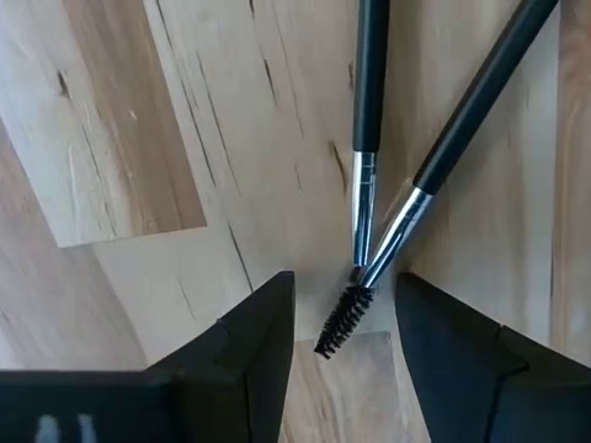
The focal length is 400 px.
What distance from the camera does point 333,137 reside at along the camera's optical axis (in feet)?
0.320

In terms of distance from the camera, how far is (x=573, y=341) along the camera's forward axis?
0.110 m

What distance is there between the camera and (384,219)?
10.3cm

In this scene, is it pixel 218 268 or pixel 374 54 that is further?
pixel 218 268

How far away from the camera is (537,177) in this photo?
9.6 centimetres

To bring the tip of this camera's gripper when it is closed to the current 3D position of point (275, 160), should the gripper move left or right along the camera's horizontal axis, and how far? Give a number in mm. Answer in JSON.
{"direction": "left", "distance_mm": 21}

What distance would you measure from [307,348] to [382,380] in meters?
0.026

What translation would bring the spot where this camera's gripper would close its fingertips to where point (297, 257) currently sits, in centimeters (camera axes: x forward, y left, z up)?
(0.1, 1.5, 1.0)

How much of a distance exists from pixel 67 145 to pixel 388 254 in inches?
3.44

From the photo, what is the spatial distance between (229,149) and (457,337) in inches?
2.66

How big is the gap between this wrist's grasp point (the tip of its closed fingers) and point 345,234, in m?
0.017

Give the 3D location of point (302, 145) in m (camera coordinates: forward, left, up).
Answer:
(0.099, -0.002, 0.019)

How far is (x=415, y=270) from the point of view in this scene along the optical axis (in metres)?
0.108

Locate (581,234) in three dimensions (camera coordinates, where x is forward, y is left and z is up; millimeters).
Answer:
(99, -75, -3)

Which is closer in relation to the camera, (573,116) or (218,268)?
(573,116)

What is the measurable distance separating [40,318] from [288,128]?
0.097 metres

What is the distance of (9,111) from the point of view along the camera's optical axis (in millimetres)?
103

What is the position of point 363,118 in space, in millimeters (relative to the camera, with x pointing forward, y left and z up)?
(91, -16, 24)

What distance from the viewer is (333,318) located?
11.3 cm

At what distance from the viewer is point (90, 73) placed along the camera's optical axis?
0.098 metres

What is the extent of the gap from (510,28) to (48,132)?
0.370 ft

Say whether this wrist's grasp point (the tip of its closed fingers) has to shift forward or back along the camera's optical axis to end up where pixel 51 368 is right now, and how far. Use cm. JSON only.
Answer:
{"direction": "forward", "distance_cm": 2.3}

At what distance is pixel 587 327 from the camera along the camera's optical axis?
0.356 feet

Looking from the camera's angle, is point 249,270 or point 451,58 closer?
point 451,58

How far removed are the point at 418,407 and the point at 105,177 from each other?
115 millimetres
